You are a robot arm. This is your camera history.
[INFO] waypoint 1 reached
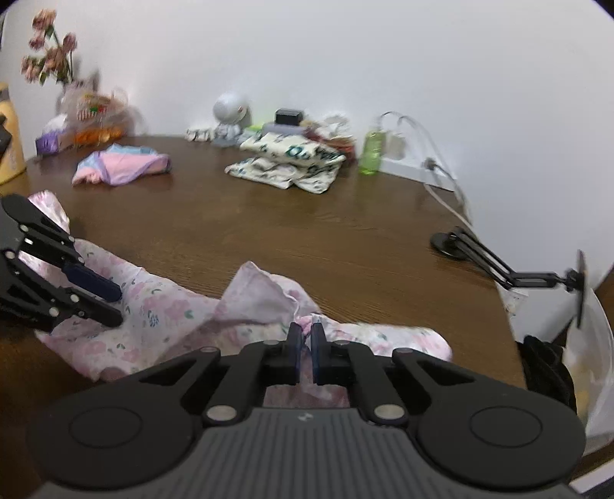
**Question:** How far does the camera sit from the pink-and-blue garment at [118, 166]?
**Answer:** 42.5 cm

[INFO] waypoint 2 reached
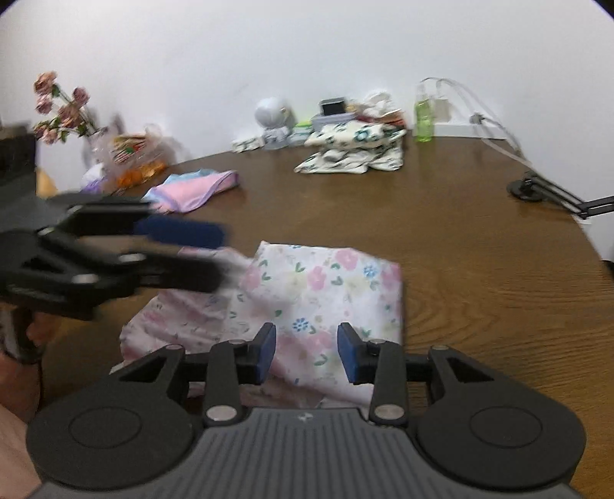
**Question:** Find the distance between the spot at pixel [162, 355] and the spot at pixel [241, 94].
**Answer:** 75.6 cm

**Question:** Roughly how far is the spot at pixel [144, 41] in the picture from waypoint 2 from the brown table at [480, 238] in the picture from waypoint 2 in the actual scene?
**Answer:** 100.2 cm

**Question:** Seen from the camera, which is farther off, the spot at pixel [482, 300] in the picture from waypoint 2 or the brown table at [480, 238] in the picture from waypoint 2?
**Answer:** the brown table at [480, 238] in the picture from waypoint 2

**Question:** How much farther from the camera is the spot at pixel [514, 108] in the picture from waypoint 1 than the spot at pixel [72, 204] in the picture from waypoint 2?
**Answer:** 30.1 cm

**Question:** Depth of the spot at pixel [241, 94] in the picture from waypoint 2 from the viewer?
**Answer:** 65.3 cm

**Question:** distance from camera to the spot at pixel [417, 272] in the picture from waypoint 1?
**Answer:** 30.1 cm

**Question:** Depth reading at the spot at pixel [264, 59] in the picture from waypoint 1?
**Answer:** 55.0 cm

